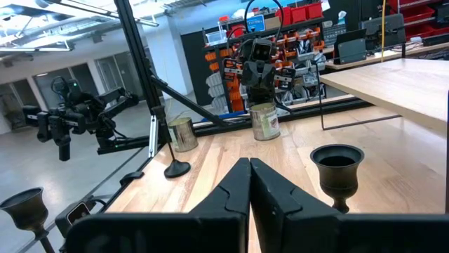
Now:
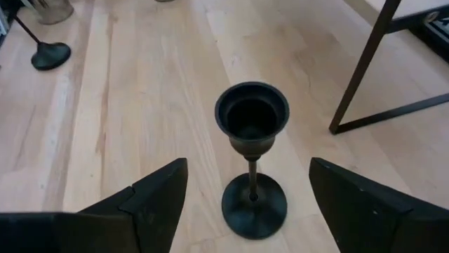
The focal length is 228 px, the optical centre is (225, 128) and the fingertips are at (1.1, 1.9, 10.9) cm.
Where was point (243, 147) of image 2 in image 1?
[330, 176]
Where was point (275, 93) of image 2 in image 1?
[354, 149]
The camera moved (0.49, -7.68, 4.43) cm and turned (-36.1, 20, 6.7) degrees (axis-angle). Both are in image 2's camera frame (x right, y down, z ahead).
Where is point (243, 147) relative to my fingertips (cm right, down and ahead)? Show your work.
Same point in image 1: (330, 176)
Lens distortion: small
With the camera's turn undone = (330, 176) rotated by (36.1, -20, -6.7) degrees = (242, 18)
Disparity in y = 18 - 147 = -129 px
Pixels from centre = 18 - 128 = -110 px
Depth = (focal length * move down - pixels from centre * move ahead) / disparity = (228 * (-7.68) - (-110) * 4.43) / (-129) = (-1751.04 - (-487.3)) / (-129) = -1263.74 / (-129) = 9.8 cm
Right of the camera = (x - centre x) * depth / focal length = (243 - 225) * 9.8 / 228 = 0.8 cm
Down from the camera = (y - centre y) * depth / focal length = (147 - 128) * 9.8 / 228 = 0.8 cm
From the fingertips = (right, down, depth) - fingertips = (0.8, 0.8, 9.8) - (1.1, 1.9, 10.9) = (-0.3, -1.1, -1.1) cm
Would the fingertips close on that exact spot? maybe
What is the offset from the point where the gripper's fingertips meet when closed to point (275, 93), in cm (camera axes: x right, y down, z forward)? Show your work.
Same point in image 1: (354, 149)
Lens distortion: small
With the camera's turn undone = (354, 149) rotated by (36.1, -20, -6.7) degrees = (266, -14)
Disparity in y = -14 - 93 = -107 px
Pixels from centre = -14 - 128 = -142 px
Depth = (focal length * move down - pixels from centre * move ahead) / disparity = (228 * (-7.68) - (-142) * 4.43) / (-107) = (-1751.04 - (-629.06)) / (-107) = -1121.98 / (-107) = 10.5 cm
Right of the camera = (x - centre x) * depth / focal length = (275 - 225) * 10.5 / 228 = 2.3 cm
Down from the camera = (y - centre y) * depth / focal length = (93 - 128) * 10.5 / 228 = -1.6 cm
From the fingertips = (right, down, depth) - fingertips = (2.3, -1.6, 10.5) - (1.1, 1.9, 10.9) = (1.2, -3.5, -0.4) cm
Would the fingertips close on that exact spot? no
